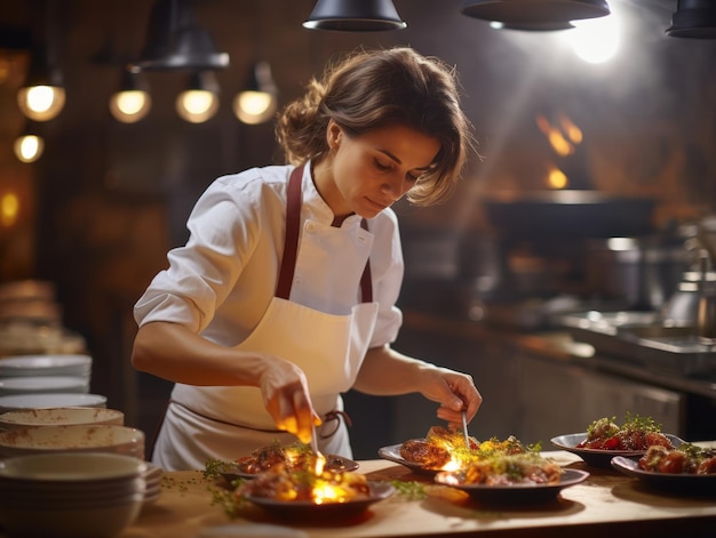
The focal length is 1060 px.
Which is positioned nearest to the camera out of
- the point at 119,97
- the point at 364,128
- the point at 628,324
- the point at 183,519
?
the point at 183,519

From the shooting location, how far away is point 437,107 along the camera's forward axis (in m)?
2.61

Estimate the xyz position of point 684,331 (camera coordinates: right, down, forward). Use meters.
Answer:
(1.40, 0.27, 4.53)

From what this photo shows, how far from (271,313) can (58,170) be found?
24.2 ft

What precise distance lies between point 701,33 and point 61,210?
25.1 feet

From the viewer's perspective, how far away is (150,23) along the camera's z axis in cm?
440

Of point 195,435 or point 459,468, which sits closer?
point 459,468

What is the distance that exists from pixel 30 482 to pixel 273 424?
3.80ft

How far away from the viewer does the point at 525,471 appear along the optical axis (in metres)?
2.22

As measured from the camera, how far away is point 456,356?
5.97 m

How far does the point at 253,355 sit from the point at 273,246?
0.59 meters

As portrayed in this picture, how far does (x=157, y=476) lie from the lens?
2170 millimetres

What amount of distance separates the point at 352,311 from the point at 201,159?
6.38m

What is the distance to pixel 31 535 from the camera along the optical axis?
185cm

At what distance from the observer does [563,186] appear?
7.41m

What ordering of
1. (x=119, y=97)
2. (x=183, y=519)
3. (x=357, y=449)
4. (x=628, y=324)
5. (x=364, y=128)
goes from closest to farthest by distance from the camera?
(x=183, y=519), (x=364, y=128), (x=628, y=324), (x=357, y=449), (x=119, y=97)

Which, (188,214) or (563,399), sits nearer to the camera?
(563,399)

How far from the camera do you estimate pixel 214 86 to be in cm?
817

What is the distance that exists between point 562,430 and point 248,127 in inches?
198

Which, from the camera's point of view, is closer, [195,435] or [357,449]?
[195,435]

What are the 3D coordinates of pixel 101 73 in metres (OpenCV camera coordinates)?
(-2.26, -1.72, 9.32)

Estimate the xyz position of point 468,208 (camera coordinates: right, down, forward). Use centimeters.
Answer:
(81, -45, 777)

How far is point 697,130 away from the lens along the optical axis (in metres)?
6.39
